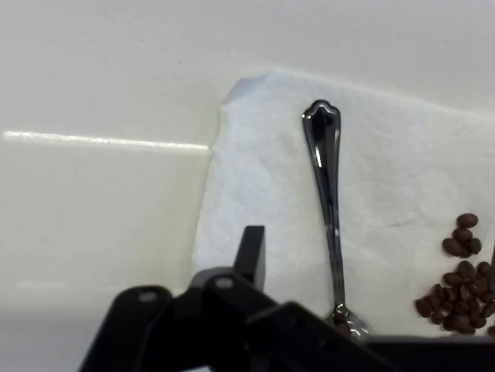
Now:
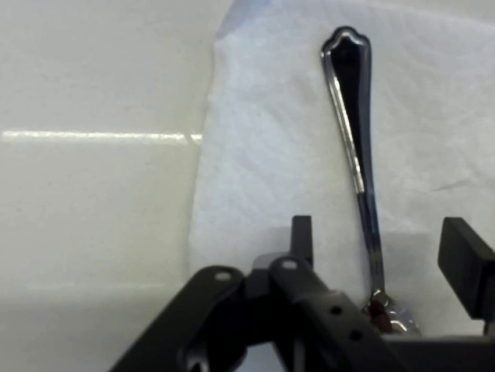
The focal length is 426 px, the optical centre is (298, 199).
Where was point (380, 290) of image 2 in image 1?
[342, 304]
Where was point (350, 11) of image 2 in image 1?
[325, 89]
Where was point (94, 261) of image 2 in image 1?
[114, 270]
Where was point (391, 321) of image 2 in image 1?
[350, 329]
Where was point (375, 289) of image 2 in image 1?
[338, 303]
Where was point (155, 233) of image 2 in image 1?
[165, 250]
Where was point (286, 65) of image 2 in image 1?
[275, 126]
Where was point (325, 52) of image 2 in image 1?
[305, 118]
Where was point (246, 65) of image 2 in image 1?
[244, 125]
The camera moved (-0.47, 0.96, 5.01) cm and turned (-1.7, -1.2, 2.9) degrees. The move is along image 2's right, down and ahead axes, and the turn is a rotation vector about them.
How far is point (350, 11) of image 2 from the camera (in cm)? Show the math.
Match in image 1: (325, 89)
Lens distortion: small
Corrected for the turn = (325, 89) rotated by (1.7, 1.2, -2.9) degrees = (328, 74)
Parallax in y = 74 − 11 = 63 px
Pixels from centre = 74 − 199 = -125 px
Depth = (focal length × move down − pixels from centre × move ahead) / parallax = (426 × 0.96 − (-125) × 5.01) / 63 = (408.96 − (-626.25)) / 63 = 1035.21 / 63 = 16.4 cm
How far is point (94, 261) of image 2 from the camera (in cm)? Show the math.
Match in image 1: (114, 270)
Lens distortion: small
Corrected for the turn = (114, 270) rotated by (1.7, 1.2, -2.9) degrees = (129, 265)
Parallax in x = 129 − 94 = 35 px
Pixels from centre = 129 − 298 = -169 px
Depth = (focal length × move right − pixels from centre × move ahead) / parallax = (426 × (-0.47) − (-169) × 5.01) / 35 = (-200.22 − (-846.69)) / 35 = 646.47 / 35 = 18.5 cm
